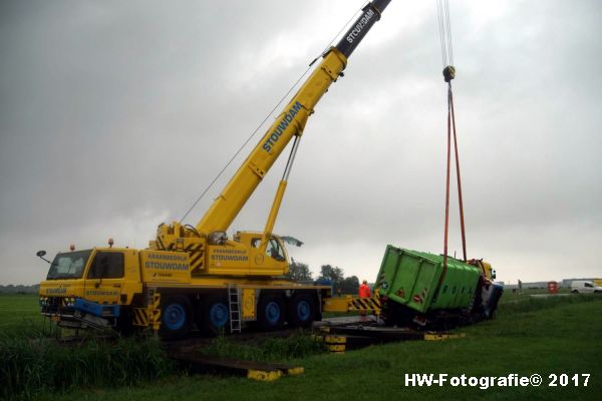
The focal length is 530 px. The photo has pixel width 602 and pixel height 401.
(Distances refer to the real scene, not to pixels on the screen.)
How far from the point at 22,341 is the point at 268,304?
816 centimetres

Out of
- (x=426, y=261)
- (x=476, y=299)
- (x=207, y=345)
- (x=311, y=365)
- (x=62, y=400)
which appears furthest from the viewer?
(x=476, y=299)

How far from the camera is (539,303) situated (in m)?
25.6

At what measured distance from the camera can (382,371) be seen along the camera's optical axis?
883cm

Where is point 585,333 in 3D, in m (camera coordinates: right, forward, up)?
(7.06, 13.21, -3.30)

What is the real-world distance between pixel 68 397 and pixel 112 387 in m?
1.24

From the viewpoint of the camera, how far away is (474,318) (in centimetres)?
2012

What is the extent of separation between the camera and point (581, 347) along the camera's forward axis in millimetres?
10875

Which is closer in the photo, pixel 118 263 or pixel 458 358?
pixel 458 358

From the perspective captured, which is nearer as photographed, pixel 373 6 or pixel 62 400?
pixel 62 400

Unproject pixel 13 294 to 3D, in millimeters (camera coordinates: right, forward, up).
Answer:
(-35600, 65938, -11618)

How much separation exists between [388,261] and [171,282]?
25.7ft

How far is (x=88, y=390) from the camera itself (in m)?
8.51

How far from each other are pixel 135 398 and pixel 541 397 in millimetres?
5572

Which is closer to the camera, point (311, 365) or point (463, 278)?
point (311, 365)

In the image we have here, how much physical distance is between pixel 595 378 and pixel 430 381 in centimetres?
247

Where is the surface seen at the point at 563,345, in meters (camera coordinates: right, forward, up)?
(5.54, 11.24, -3.06)

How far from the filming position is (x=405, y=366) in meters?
9.09

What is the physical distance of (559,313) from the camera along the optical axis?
64.7ft

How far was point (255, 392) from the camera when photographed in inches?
293

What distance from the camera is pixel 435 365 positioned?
30.0 feet

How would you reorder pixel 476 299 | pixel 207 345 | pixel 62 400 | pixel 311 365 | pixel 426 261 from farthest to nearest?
pixel 476 299, pixel 426 261, pixel 207 345, pixel 311 365, pixel 62 400

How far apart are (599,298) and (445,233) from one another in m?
22.9
